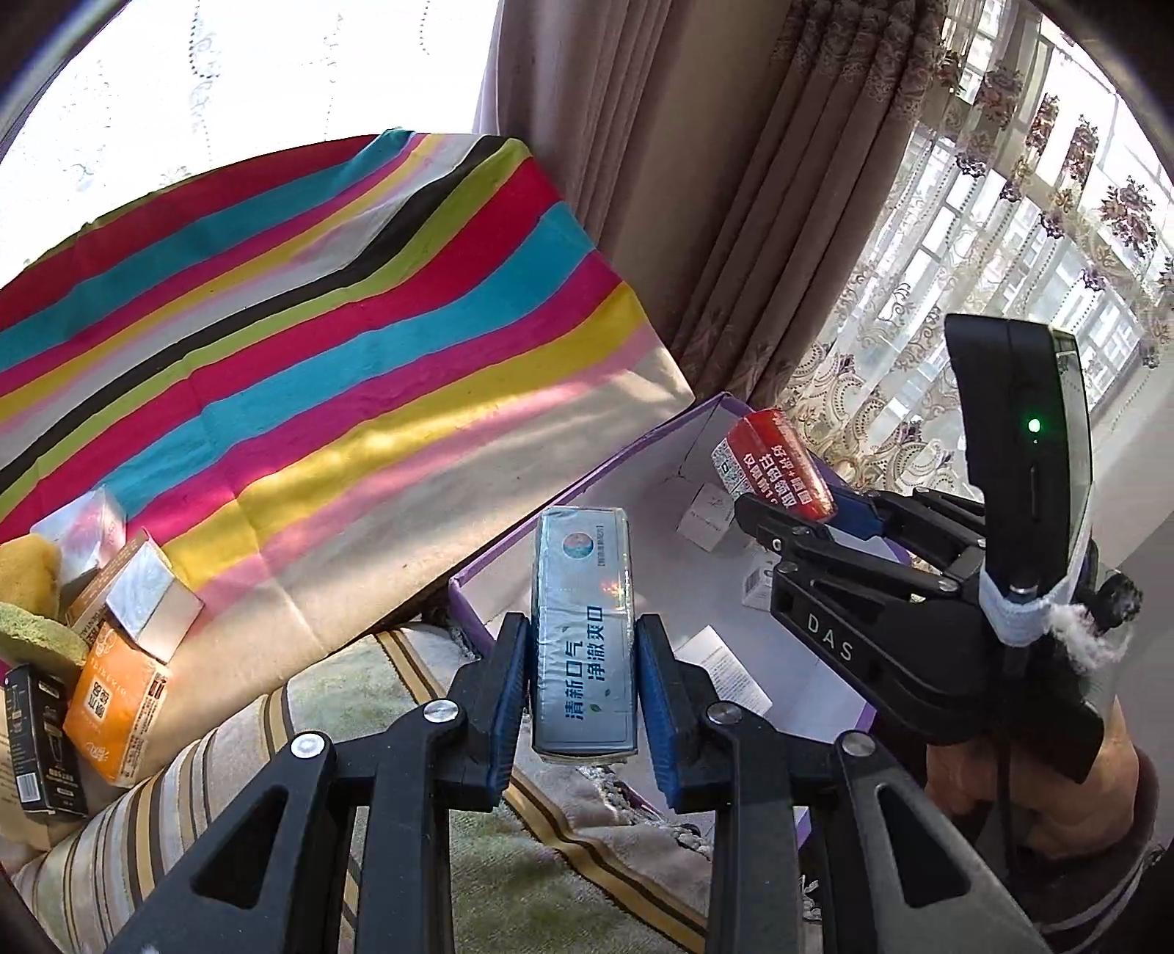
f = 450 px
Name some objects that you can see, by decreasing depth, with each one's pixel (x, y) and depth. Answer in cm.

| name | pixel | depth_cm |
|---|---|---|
| purple white storage bin | [656, 478] | 41.8 |
| small white box | [709, 515] | 39.1 |
| small white box | [731, 682] | 30.2 |
| colorful striped cloth | [322, 378] | 29.8 |

